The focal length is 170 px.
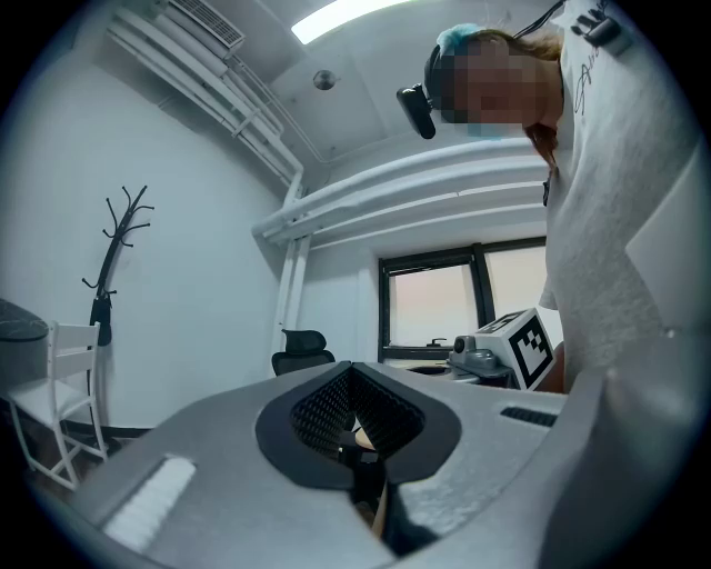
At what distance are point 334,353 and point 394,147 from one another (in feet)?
7.634

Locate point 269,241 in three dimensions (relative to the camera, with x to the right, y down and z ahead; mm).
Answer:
(-958, -416, 1814)

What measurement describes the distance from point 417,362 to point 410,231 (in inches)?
44.48

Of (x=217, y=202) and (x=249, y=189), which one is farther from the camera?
(x=249, y=189)

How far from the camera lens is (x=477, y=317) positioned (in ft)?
3.869

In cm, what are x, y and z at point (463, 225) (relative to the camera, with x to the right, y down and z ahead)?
(88.8, -41.9, 116.7)

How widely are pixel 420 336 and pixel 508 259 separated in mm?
1060

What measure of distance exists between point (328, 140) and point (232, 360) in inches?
109.35

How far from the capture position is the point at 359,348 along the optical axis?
50.19 inches

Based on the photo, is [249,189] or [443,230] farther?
[249,189]

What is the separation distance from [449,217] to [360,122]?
1.608 metres

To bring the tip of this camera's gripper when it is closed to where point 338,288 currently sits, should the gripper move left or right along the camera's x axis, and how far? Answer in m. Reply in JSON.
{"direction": "left", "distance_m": 0.138}

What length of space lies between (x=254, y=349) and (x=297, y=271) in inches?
36.14

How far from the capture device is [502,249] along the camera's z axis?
1.208 metres

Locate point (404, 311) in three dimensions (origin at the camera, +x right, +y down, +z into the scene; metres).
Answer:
(0.492, 0.320, 1.516)

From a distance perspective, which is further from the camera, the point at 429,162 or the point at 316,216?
the point at 316,216

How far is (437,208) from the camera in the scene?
1.259 m

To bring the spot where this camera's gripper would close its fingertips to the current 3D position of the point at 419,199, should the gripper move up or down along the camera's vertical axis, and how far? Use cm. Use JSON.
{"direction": "up", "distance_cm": 63.6}

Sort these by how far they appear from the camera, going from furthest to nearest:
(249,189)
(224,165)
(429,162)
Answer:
(249,189) > (224,165) > (429,162)

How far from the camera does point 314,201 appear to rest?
1.247 m

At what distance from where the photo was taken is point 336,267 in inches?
64.72

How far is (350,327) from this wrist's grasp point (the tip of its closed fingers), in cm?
131.2

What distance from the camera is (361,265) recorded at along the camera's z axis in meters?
1.503

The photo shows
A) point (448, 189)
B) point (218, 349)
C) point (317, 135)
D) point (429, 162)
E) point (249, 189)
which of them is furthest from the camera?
point (317, 135)

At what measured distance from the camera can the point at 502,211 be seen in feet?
3.359

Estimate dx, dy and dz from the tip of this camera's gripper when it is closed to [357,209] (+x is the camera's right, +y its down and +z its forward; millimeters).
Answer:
(31, -603, 1190)

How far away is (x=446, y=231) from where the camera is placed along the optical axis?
4.029 feet
